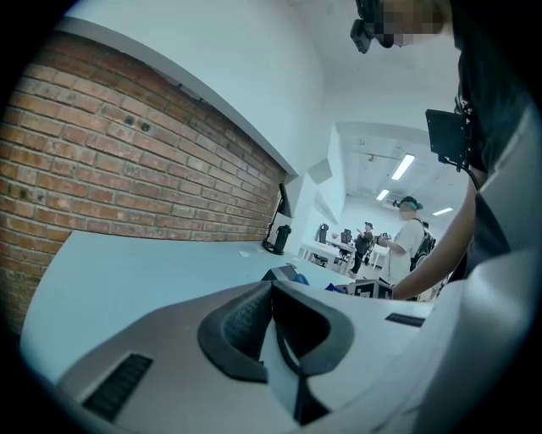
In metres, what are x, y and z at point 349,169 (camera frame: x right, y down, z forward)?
(2.708, -1.623, 3.914)

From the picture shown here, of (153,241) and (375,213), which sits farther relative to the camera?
(375,213)

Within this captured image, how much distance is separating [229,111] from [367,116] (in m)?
1.401

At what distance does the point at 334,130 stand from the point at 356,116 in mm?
289

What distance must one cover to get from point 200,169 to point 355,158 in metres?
4.124

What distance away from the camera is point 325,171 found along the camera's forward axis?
1.230 m

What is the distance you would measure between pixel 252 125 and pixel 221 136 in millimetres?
177

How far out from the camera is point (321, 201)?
2164 millimetres

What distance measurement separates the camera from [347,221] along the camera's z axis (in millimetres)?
5305

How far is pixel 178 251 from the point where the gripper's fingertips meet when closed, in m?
0.540

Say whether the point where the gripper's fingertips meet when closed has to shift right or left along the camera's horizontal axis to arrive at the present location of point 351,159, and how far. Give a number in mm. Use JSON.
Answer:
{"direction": "right", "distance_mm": 2395}

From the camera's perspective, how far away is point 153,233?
0.447m

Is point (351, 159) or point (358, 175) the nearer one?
point (351, 159)

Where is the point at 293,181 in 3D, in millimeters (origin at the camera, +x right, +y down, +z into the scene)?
(205, -326, 1166)

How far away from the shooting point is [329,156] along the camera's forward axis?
1083 mm

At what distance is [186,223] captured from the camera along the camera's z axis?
1.873ft

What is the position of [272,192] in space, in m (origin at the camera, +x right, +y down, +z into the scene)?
(0.006, -0.205, 1.095)

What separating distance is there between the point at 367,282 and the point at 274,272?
24.8 cm

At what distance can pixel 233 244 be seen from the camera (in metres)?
0.794

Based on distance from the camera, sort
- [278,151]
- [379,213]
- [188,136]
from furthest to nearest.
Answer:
[379,213], [278,151], [188,136]

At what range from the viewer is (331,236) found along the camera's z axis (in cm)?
405.1

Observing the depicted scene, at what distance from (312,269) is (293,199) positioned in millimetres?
625

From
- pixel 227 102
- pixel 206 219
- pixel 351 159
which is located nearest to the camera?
pixel 227 102

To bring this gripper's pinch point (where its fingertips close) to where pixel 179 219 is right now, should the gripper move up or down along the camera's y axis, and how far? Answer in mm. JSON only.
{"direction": "up", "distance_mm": 36}

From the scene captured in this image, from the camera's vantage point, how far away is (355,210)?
206.27 inches

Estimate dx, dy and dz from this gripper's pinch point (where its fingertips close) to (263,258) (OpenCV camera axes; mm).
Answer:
(-54, 193, 621)

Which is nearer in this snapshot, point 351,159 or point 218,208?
point 218,208
